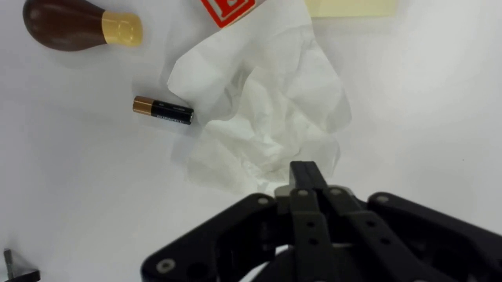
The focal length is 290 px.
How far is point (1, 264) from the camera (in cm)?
30.9
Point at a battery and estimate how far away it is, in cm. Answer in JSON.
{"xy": [164, 110], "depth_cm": 23.0}
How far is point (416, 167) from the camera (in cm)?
25.7
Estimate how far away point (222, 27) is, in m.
0.190
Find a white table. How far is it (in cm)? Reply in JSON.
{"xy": [411, 117], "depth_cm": 24.1}
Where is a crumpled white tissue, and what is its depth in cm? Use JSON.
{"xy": [270, 125], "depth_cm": 22.3}
